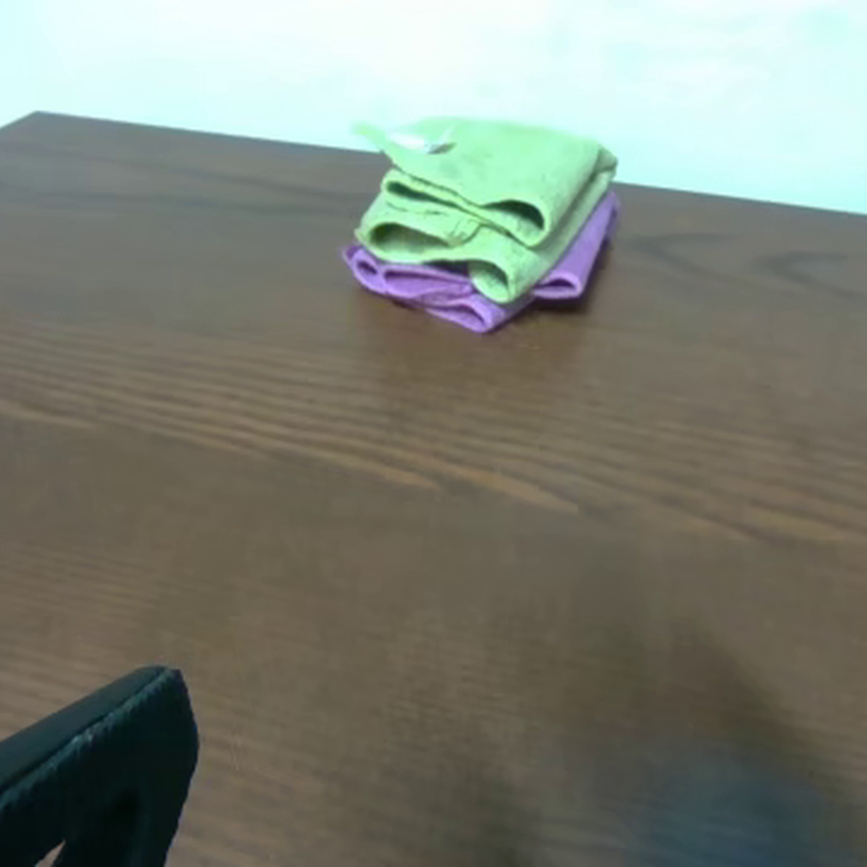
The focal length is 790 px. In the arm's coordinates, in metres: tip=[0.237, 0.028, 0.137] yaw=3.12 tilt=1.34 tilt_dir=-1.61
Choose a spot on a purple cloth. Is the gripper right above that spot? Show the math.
Purple cloth: at (429, 287)
Going straight down, the gripper lands: below the picture
Offset right in the picture ≈ -0.055 m
Offset up in the picture ≈ 0.329 m
Picture right, in the arm's axes = (cos(yaw), sin(yaw)) = (cos(3.12), sin(3.12)) = (-1.000, 0.022)
Picture up, in the arm's axes = (-sin(yaw), cos(yaw)) = (-0.022, -1.000)
Move = offset right × picture right + offset up × picture up = -0.055 × (-1.000, 0.022) + 0.329 × (-0.022, -1.000) = (0.048, -0.330) m
New position = tip + move = (0.237, 0.028) + (0.048, -0.330) = (0.285, -0.302) m
Distance to move = √(0.048² + (-0.330)²) = 0.333 m
Lined up (within 0.02 m)? 0.333 ≥ 0.02, so no
